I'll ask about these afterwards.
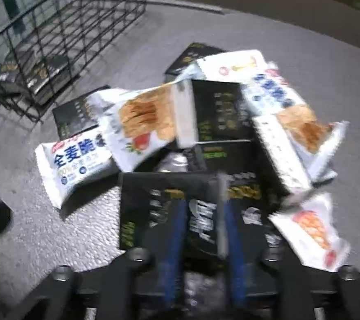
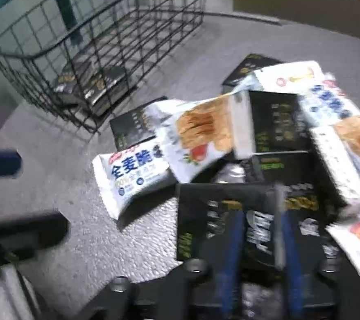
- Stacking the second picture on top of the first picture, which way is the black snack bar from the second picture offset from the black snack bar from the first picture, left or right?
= right
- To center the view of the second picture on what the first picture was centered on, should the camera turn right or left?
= right
